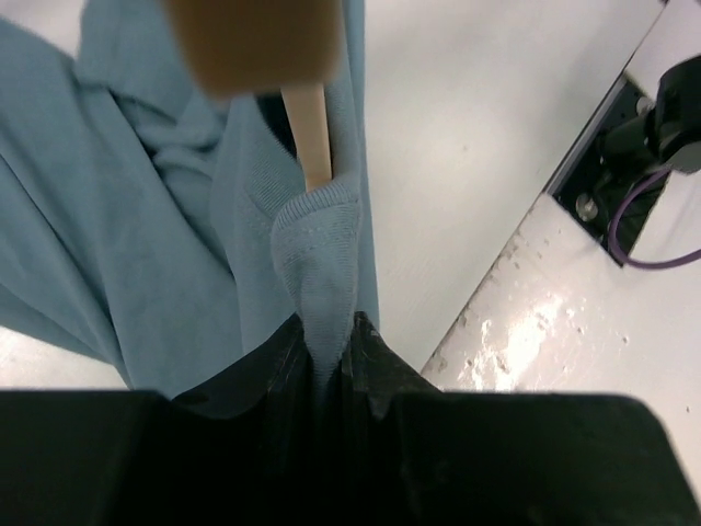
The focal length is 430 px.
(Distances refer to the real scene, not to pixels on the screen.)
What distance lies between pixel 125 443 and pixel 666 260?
60.0 cm

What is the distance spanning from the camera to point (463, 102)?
43.5 cm

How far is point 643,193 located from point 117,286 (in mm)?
555

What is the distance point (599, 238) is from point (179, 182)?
0.428 meters

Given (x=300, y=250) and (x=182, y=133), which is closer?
(x=300, y=250)

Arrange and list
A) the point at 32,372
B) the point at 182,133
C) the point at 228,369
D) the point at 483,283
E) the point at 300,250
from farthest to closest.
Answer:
the point at 483,283 → the point at 182,133 → the point at 32,372 → the point at 300,250 → the point at 228,369

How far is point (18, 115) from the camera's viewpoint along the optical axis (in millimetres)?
295

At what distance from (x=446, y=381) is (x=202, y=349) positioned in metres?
0.214

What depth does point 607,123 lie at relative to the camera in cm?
48.1

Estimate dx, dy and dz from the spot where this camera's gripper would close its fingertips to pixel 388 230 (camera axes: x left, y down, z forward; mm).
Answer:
(-44, -52, 242)

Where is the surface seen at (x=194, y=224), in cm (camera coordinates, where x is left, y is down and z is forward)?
(12.0, -3.6, 33.8)

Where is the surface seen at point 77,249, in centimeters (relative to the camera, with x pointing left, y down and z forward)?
(19.2, -1.5, 30.3)

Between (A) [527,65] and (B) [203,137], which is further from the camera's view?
(A) [527,65]

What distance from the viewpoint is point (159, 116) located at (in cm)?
34.3

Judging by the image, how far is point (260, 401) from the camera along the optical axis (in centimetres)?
6.9

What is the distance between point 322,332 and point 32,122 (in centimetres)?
31.4

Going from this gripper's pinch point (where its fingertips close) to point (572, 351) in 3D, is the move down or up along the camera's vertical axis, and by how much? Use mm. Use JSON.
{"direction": "down", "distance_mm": 66}

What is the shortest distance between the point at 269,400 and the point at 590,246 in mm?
478

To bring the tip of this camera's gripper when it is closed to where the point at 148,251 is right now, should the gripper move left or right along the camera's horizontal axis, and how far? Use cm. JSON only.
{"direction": "left", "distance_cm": 14.3}

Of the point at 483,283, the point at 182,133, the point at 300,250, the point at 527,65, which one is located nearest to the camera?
the point at 300,250

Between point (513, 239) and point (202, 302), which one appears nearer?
point (202, 302)

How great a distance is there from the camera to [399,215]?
39.7cm

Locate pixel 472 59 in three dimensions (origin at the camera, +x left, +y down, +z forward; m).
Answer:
(-0.133, -0.220, 0.445)

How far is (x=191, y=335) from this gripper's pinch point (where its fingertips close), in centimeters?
21.0

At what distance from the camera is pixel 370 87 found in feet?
1.329

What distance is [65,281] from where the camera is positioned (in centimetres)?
29.3

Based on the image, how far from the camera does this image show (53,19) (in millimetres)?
330
